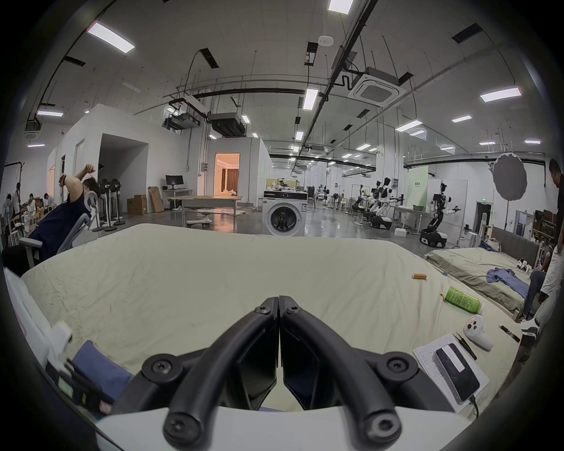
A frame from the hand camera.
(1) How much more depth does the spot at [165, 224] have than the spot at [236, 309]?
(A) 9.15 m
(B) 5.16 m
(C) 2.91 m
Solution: C
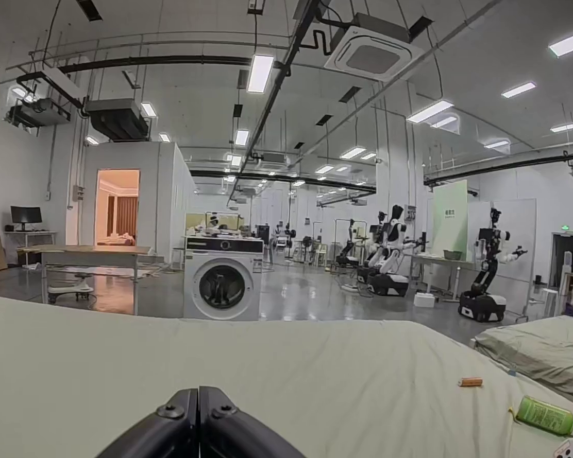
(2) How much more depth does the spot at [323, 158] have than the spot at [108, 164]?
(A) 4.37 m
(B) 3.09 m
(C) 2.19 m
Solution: B
